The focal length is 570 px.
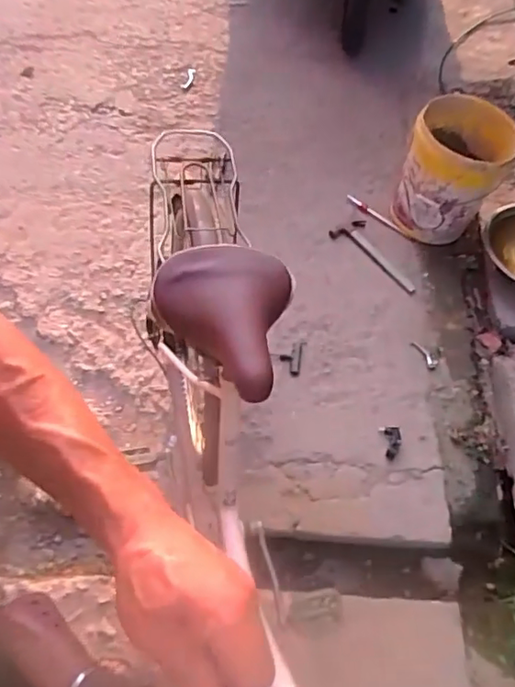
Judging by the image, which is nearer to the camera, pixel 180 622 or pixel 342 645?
pixel 180 622

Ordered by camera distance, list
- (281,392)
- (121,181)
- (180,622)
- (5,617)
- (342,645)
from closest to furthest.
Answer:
(180,622) → (5,617) → (342,645) → (281,392) → (121,181)

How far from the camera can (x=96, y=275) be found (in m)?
1.78

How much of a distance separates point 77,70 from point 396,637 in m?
2.28

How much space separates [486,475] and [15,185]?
1743 millimetres

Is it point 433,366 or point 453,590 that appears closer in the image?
point 453,590

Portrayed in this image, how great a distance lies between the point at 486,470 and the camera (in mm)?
1496

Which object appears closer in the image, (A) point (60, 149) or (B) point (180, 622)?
(B) point (180, 622)

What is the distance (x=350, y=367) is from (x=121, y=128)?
49.89 inches

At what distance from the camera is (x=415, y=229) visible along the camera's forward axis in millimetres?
1862

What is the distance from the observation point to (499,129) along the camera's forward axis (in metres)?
1.73

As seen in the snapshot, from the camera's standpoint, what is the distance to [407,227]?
1.88 metres

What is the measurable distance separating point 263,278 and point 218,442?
0.941 feet

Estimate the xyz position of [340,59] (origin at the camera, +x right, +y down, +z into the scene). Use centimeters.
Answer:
(38.7, -132.7, 258.1)

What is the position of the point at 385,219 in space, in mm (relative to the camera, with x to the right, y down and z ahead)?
(443, -433, 1936)

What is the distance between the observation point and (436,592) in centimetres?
140.6

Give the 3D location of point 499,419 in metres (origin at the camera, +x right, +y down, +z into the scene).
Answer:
(0.687, 0.212, 1.593)

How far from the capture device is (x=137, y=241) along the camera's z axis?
1.82m

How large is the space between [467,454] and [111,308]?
1.08m

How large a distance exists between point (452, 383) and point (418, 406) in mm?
129

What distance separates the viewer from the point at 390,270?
5.929 ft

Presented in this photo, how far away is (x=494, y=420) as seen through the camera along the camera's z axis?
1.59 m

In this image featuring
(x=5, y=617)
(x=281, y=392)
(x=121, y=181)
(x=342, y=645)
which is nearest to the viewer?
(x=5, y=617)
